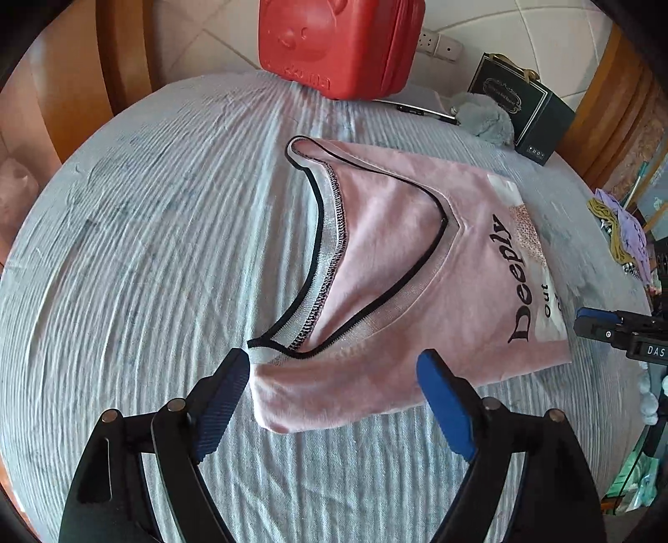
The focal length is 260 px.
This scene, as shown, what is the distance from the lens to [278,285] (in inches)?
6.36

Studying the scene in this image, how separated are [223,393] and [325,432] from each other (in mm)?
69

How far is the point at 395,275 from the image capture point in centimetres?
16.5

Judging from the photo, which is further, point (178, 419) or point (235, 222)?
point (235, 222)

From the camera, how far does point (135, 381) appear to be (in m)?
0.116

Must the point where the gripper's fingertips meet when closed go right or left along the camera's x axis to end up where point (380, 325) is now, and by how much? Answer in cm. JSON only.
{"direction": "right", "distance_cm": 2.9}

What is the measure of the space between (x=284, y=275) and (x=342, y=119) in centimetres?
24.1

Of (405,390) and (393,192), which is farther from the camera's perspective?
(393,192)

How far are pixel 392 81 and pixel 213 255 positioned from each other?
0.335m

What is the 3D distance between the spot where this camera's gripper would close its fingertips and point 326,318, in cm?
2.4

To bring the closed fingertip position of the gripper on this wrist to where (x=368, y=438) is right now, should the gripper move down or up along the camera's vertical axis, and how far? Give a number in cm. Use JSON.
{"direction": "down", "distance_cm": 5.0}

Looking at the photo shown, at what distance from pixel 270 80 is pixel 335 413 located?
49.0 centimetres

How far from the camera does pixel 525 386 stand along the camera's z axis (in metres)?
0.144

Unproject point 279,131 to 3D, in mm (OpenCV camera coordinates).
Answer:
(-58, -171, 249)

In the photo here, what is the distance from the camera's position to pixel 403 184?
0.672 ft

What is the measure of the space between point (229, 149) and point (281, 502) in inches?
11.54

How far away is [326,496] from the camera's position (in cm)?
10.5

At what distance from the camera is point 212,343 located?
0.451ft

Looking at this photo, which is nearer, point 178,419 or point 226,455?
point 178,419

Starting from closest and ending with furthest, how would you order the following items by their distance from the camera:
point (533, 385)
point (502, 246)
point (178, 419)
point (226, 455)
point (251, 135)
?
point (178, 419) < point (226, 455) < point (533, 385) < point (502, 246) < point (251, 135)

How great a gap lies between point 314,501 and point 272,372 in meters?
0.077

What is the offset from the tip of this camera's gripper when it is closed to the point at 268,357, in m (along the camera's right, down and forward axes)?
(-0.034, 0.004, 0.003)

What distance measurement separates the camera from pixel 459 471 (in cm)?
11.6

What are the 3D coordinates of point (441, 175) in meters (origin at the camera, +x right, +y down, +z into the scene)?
(0.115, -0.114, 0.235)

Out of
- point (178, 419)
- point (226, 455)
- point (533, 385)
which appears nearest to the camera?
point (178, 419)

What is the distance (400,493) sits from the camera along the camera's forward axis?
0.108 m

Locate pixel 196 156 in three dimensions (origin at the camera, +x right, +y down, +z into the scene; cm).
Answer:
(-13.7, -13.1, 21.5)
